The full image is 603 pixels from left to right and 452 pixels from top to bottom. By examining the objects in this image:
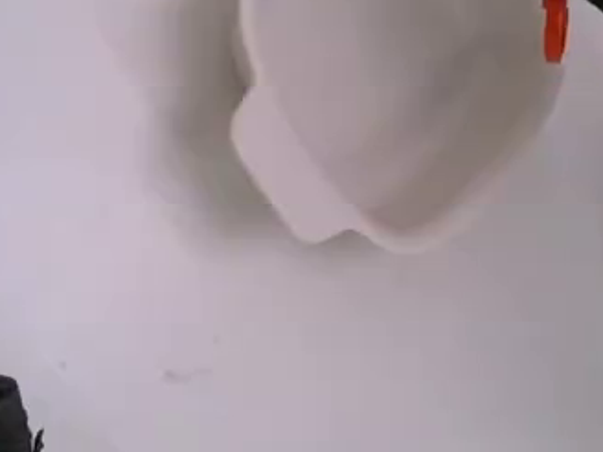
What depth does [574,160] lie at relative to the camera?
43.6 centimetres

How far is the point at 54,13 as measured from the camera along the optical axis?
253 millimetres

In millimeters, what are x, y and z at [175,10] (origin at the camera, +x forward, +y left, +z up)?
(281, 49, 85)

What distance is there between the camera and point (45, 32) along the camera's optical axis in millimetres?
251

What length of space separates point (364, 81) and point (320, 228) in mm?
101

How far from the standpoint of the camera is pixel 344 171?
0.32 metres

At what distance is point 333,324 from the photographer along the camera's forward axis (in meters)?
0.31

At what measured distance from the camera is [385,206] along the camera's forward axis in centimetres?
32.7

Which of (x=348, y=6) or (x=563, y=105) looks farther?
(x=563, y=105)

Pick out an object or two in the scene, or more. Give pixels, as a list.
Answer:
- white dish [254, 35]

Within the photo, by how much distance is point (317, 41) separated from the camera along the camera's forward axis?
0.32 m

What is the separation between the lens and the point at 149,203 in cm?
26.9

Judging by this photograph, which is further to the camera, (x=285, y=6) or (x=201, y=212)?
(x=285, y=6)

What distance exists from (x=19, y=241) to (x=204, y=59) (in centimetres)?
9.9

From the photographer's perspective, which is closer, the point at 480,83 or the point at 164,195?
the point at 164,195

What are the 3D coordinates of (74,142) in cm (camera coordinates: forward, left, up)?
(25.5, 7.8, 2.9)

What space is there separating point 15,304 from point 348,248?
5.46 inches

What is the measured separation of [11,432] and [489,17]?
1.136 feet
